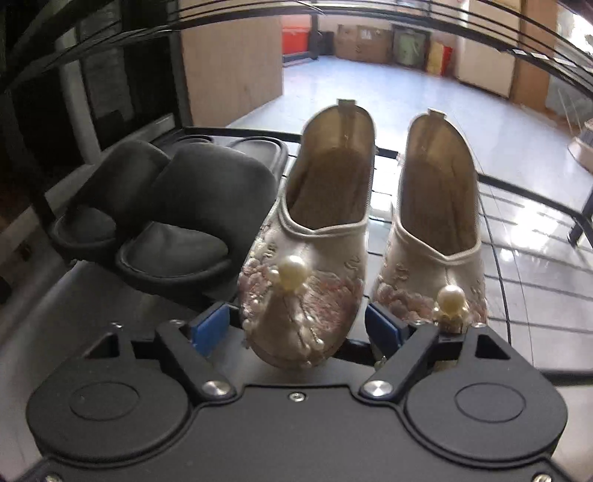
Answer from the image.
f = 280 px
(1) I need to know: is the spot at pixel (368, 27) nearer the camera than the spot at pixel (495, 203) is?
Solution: No
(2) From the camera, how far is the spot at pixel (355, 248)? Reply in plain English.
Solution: About 152 mm from the camera.
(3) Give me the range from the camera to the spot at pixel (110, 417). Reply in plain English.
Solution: Approximately 38 mm.
